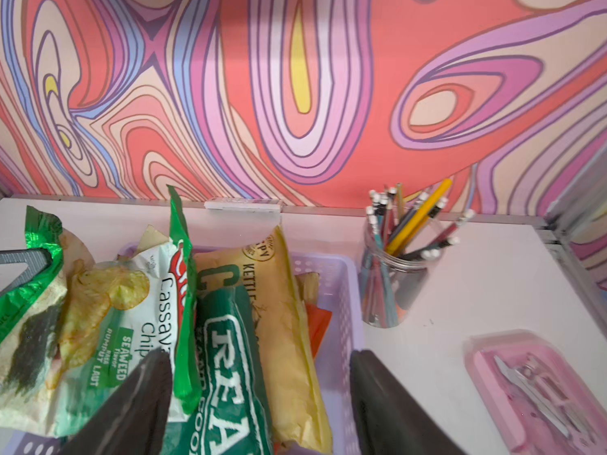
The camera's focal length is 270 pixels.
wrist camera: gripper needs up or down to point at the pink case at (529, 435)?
down
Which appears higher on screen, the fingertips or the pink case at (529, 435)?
the fingertips
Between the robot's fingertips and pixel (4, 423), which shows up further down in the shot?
pixel (4, 423)
